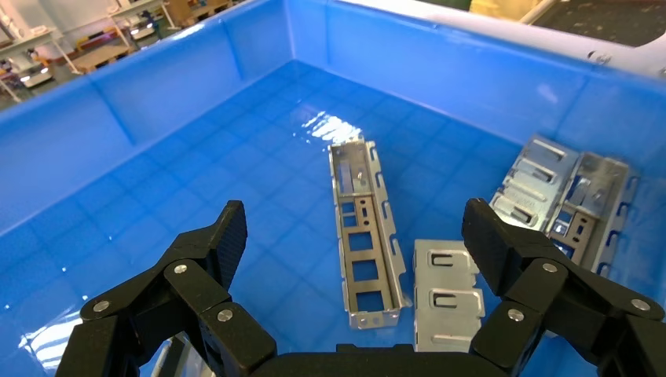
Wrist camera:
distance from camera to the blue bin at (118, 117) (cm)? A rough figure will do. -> 27 centimetres
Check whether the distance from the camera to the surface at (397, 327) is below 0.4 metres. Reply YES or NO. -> YES
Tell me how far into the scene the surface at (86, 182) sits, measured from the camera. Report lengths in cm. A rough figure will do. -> 27 centimetres
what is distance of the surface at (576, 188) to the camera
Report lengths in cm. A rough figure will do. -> 23 centimetres
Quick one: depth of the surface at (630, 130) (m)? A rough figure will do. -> 0.22 metres
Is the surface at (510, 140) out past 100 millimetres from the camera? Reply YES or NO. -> YES
